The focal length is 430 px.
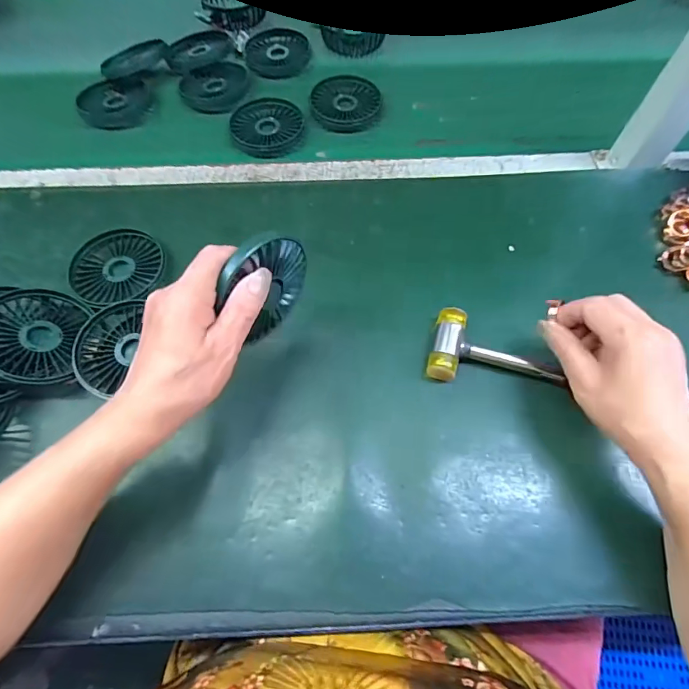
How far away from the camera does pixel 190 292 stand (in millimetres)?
255

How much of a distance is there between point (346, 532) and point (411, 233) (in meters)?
0.28

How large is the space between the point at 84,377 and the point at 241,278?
176 millimetres

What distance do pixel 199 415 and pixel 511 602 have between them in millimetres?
267

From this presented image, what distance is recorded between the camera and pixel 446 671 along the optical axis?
0.818ft

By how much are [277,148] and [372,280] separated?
0.702 ft

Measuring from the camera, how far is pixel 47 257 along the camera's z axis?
1.379 feet

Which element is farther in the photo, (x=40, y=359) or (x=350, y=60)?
(x=350, y=60)

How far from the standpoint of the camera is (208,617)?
29.8cm

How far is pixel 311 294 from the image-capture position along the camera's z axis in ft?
1.31

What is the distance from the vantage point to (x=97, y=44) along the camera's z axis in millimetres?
799

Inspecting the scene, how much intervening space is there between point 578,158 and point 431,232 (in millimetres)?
194

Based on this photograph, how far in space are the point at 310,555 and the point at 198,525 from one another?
3.47 inches

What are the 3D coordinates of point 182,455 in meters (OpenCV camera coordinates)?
(-0.128, 0.087, 0.339)

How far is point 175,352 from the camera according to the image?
0.25 metres

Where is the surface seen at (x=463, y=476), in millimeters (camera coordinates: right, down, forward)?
(92, 102, 333)

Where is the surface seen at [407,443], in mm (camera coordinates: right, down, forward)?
(50, 79, 344)

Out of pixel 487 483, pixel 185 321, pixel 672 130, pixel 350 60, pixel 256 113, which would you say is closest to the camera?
pixel 185 321

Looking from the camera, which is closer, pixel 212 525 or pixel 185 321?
pixel 185 321

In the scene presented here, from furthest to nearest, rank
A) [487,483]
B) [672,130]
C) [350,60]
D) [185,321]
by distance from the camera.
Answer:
[350,60] → [672,130] → [487,483] → [185,321]

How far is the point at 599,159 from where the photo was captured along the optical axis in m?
0.47

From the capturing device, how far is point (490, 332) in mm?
396

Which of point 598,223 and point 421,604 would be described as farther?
point 598,223
